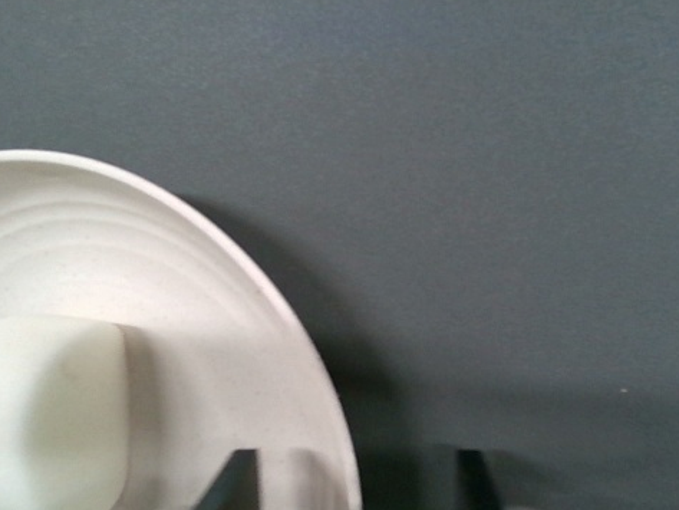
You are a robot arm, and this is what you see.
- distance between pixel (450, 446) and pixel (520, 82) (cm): 10.2
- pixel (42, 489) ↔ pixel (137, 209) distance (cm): 8.0
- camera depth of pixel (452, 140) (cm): 15.1
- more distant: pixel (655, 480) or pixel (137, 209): pixel (137, 209)
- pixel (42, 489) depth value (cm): 14.7
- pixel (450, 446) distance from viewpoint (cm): 15.6
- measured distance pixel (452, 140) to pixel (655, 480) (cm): 10.8
